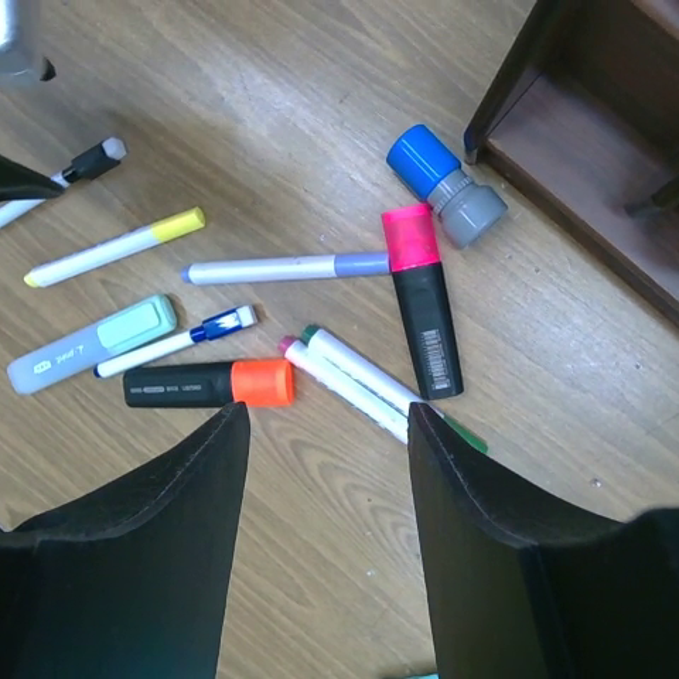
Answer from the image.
Prompt: Exercise: find the lateral displacement from the fingertips to the orange highlighter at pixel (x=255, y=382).
Response: The arm's lateral step to align the jaws with the orange highlighter is 4.7 centimetres left.

Prompt: The orange highlighter — how far ahead of the fingertips along the approach axis?
Response: The remaining forward travel before the fingers are even with the orange highlighter is 10.7 centimetres.

